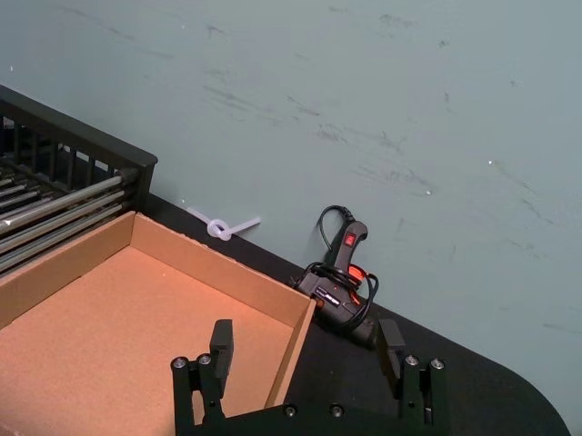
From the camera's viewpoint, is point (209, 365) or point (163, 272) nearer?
point (209, 365)

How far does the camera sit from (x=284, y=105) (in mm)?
383

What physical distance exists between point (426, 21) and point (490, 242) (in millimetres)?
225

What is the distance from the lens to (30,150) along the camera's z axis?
0.412 meters

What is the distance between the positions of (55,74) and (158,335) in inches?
15.41

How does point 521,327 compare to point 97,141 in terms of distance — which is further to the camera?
point 521,327

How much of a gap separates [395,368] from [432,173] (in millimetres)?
254

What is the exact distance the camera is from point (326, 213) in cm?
41.1

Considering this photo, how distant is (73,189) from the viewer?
0.382 meters

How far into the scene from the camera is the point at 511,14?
299 mm

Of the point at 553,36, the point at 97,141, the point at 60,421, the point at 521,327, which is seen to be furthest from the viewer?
the point at 521,327

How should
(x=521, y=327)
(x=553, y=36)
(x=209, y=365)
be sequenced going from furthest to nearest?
(x=521, y=327) > (x=553, y=36) > (x=209, y=365)

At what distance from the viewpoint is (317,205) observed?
0.412m

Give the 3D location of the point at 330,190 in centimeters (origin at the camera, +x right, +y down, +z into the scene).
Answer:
(4.1, -3.7, 40.0)

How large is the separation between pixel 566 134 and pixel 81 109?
1.801ft

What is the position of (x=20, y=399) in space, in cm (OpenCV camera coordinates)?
(-16.3, 10.5, 21.2)

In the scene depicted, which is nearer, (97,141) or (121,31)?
(97,141)

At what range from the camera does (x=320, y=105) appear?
37.1 cm

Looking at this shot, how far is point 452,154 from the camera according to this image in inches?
13.78

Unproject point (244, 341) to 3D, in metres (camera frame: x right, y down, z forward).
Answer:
(-0.043, 0.103, 0.311)

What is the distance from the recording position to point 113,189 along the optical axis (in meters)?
0.324

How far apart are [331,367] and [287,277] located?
124mm

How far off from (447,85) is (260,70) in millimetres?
188
